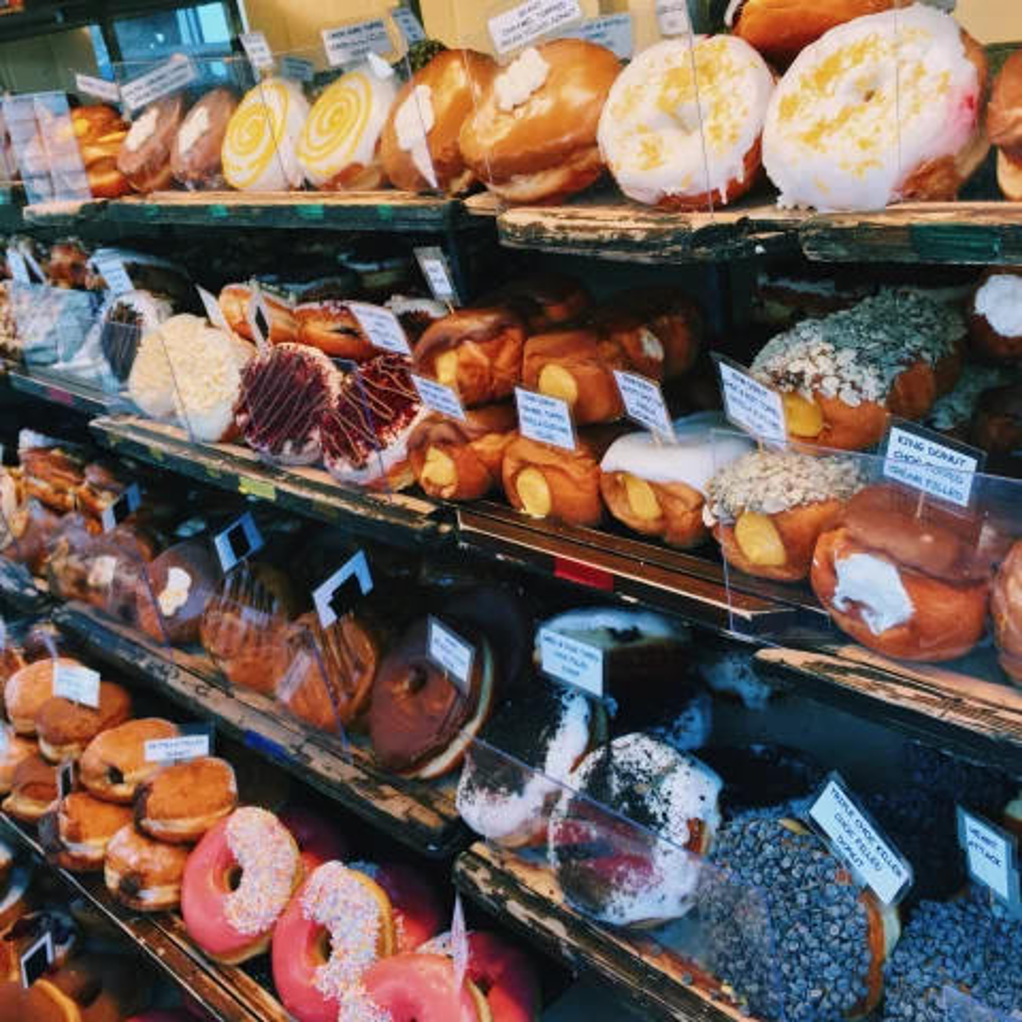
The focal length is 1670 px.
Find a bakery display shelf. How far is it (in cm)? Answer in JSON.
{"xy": [275, 737], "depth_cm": 130.4}
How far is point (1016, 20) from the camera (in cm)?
98.5
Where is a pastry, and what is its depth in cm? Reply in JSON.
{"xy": [903, 575], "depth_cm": 80.3}
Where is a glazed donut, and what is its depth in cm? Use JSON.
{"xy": [880, 113], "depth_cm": 79.2}
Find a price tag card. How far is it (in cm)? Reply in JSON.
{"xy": [861, 842], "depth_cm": 91.2}
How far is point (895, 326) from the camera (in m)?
0.872
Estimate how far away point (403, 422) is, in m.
1.134
